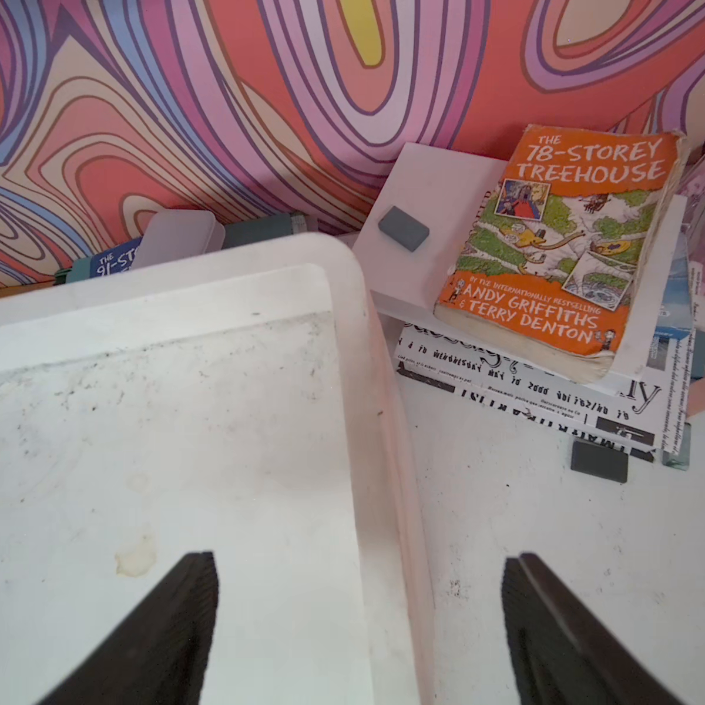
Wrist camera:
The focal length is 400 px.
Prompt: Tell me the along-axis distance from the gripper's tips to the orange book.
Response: 23.4 centimeters

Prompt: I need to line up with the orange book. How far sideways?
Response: right: 13.5 centimeters

